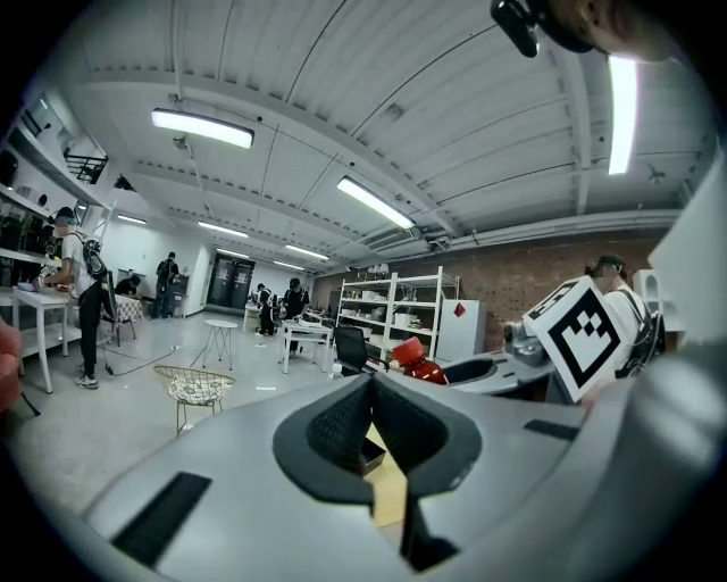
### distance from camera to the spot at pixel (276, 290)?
Somewhere near 5.418 meters.

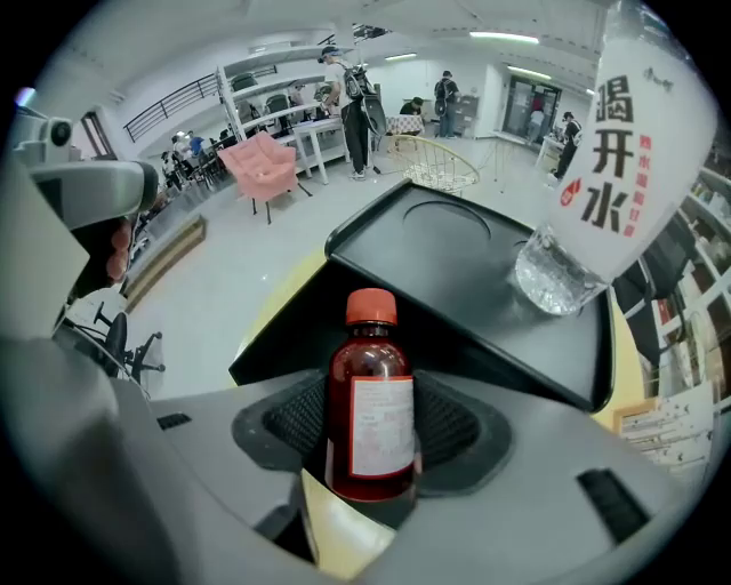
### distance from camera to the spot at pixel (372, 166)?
Somewhere near 2.233 meters.

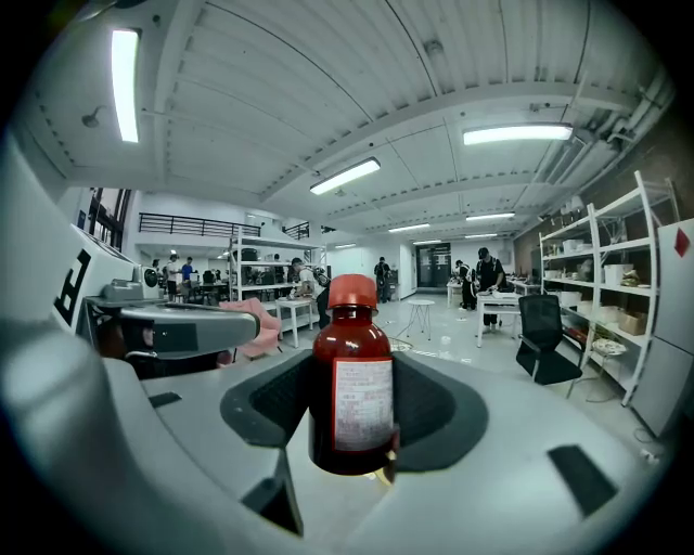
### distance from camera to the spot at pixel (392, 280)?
Somewhere near 6.051 meters.

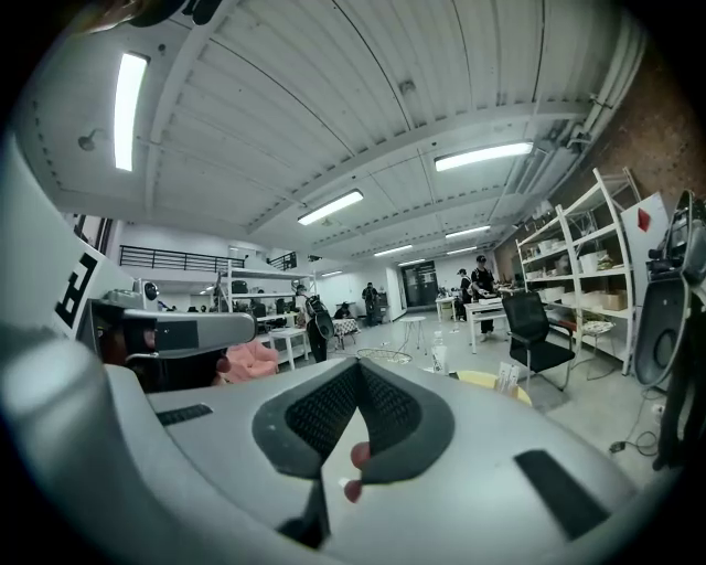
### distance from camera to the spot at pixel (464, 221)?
Somewhere near 4.127 meters.

